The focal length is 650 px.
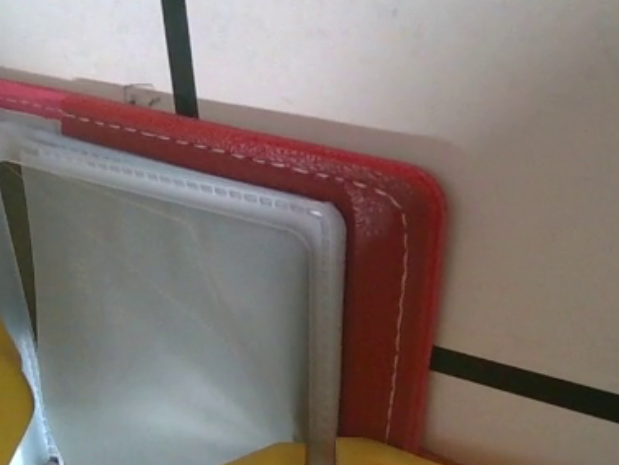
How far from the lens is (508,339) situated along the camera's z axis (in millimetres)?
76

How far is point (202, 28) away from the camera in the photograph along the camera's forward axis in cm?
8.0

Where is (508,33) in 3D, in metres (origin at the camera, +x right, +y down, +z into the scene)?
(0.019, -0.019, 0.063)

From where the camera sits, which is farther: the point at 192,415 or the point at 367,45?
the point at 192,415

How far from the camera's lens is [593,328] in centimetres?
7.0

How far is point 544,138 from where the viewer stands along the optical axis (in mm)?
65

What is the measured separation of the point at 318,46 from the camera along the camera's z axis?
7.3cm

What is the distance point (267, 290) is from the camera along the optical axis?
8.4cm

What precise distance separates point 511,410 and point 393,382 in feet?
0.049

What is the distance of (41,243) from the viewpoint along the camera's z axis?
0.104 meters

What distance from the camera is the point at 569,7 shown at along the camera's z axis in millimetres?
59

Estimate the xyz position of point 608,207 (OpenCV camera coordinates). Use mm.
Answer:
(30, -3, 64)

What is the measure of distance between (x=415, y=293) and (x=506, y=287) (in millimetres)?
11

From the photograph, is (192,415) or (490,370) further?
(192,415)

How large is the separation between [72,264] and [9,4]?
0.040 metres

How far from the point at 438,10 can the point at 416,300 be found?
0.033 meters

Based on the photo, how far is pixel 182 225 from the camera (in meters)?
0.087

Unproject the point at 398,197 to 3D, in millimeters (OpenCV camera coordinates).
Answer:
(10, -4, 73)

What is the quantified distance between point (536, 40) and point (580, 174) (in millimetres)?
14
